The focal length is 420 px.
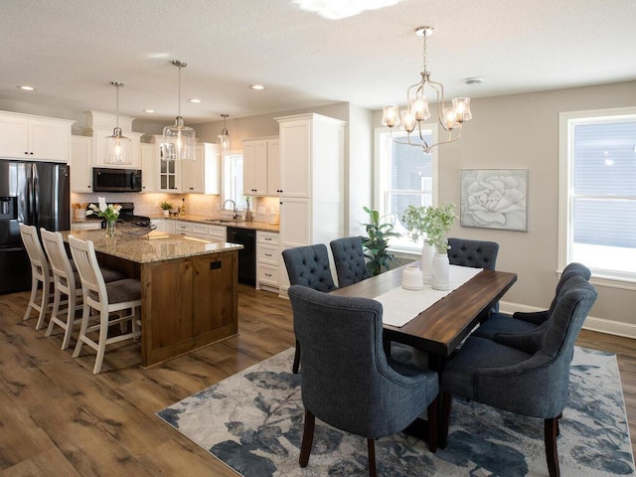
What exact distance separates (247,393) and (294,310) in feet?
4.23

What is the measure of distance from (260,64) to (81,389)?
304 centimetres

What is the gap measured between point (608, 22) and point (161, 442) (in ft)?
12.7

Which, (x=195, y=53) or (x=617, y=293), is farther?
(x=617, y=293)

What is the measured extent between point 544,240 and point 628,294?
94cm

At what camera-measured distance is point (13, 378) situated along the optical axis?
3.12 m

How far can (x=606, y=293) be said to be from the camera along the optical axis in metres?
4.42

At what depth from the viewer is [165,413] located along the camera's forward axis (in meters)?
2.67

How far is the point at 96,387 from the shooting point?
3.01m

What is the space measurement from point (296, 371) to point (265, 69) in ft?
9.14

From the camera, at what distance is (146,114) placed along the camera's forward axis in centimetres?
665

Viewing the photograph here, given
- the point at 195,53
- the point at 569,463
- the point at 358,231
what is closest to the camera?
the point at 569,463

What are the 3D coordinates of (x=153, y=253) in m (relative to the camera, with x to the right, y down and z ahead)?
(-1.33, 0.12, 3.42)

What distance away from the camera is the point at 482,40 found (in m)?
3.21

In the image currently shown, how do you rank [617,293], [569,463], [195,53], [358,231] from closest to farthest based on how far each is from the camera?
1. [569,463]
2. [195,53]
3. [617,293]
4. [358,231]

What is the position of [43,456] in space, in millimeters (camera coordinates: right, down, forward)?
(-1458, 1157, 2240)

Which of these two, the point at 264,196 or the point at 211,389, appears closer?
the point at 211,389

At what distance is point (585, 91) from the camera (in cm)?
439

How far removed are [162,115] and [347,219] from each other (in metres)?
3.52

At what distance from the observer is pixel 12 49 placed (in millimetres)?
3576

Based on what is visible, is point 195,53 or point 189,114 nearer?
point 195,53

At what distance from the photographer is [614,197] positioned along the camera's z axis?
4363mm

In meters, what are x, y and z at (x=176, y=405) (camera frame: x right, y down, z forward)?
(-0.93, 1.10, 2.77)
